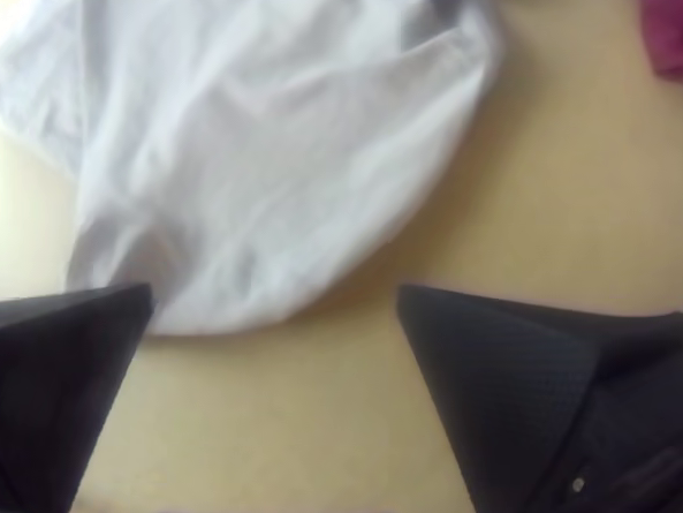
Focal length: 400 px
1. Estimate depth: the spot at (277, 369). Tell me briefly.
Close to 22.0 centimeters.
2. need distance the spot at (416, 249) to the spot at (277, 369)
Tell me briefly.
About 10.3 centimeters, straight-line.
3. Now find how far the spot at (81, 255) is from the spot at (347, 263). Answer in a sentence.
My estimate is 15.6 centimeters.
